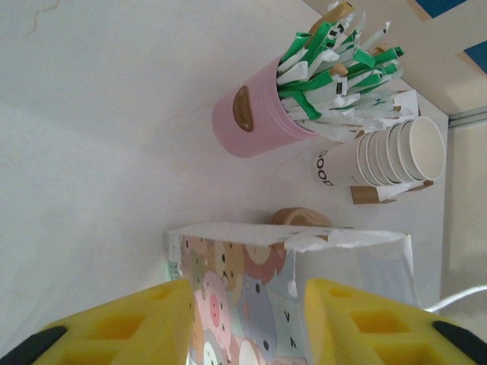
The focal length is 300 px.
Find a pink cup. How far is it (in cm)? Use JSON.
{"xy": [253, 125], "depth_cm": 37.0}
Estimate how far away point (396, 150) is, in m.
0.395
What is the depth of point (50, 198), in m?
0.332
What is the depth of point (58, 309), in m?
0.325
